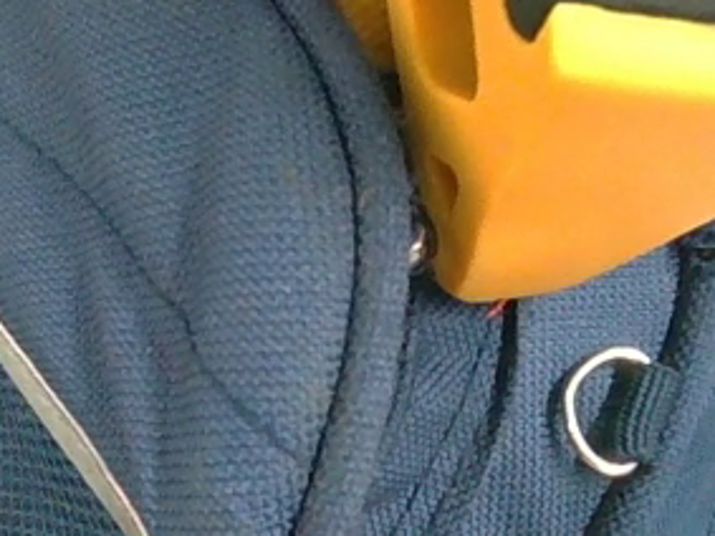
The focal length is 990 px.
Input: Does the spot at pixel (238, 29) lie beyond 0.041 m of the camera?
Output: Yes
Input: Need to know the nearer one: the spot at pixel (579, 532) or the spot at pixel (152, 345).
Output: The spot at pixel (152, 345)
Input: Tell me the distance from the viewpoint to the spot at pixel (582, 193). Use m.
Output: About 0.080 m
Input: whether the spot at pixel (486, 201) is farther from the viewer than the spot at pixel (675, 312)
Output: No
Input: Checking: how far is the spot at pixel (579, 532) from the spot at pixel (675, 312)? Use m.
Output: About 0.029 m
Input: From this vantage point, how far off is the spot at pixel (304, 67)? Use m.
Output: About 0.081 m
